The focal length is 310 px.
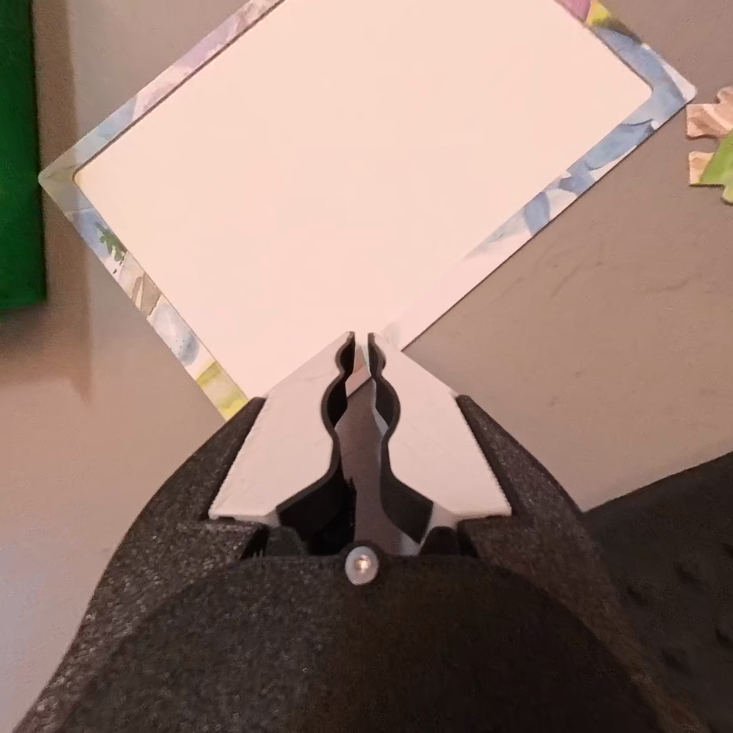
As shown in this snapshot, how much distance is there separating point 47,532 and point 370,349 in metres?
0.19

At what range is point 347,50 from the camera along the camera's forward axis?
0.582 ft

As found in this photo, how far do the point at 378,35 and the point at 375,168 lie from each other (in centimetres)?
8.1

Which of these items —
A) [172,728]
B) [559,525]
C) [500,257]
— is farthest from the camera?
[500,257]

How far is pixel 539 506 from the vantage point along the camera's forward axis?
65mm

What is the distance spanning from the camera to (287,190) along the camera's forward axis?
17.1cm

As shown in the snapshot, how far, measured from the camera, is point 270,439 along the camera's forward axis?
0.262ft

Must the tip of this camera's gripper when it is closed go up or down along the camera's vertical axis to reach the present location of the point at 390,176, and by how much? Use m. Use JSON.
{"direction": "up", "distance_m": 0.090}

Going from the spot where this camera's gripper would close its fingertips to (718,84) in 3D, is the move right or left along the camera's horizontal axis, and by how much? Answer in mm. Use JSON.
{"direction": "right", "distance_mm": 187}

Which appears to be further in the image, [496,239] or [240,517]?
[496,239]

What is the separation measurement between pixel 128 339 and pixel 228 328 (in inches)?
2.19

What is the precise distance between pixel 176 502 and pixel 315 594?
0.122ft

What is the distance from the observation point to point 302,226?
0.554 ft

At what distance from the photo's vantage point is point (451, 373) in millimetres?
158

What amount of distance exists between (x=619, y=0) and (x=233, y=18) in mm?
220

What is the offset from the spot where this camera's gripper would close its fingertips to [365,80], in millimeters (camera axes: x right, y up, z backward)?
(0, 148, -22)

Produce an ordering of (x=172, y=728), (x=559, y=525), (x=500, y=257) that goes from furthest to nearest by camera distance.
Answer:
(x=500, y=257) → (x=559, y=525) → (x=172, y=728)

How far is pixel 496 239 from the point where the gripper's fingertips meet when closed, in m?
0.09

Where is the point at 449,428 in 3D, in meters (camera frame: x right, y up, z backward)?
(0.023, -0.017, -0.084)

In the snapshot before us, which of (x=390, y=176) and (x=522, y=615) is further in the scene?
(x=390, y=176)

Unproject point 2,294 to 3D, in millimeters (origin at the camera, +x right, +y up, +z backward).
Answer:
(-178, 35, -150)

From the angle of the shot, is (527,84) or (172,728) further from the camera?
(527,84)

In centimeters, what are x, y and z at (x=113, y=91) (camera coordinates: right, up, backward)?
(-15.0, 16.4, -18.3)

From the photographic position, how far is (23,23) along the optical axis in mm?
182

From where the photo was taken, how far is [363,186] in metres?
0.17

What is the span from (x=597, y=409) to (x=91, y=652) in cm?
18.9

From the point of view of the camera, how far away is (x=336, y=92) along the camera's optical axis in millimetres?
175
